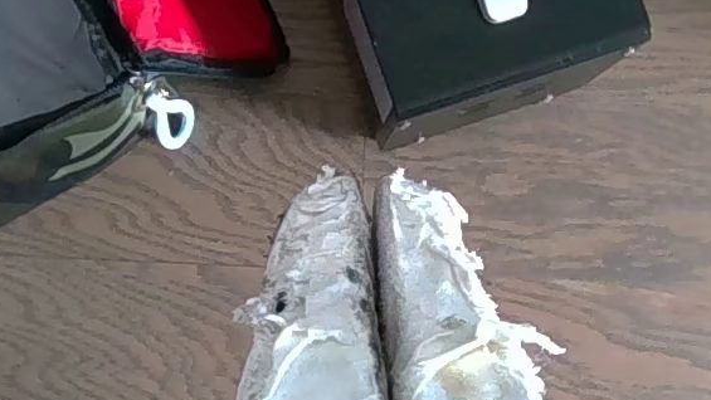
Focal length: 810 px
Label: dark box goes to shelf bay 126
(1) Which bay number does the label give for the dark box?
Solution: Bay 126
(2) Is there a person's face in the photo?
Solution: No, there isn't.
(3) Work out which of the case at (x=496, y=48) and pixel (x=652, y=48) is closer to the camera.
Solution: The case at (x=496, y=48).
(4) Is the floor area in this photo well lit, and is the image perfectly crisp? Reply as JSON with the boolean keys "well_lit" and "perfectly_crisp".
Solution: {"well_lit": true, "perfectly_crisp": false}
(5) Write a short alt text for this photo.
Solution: Worn, frayed gripper fingers above a wood-look surface, near a dark box and a red and grey fabric item
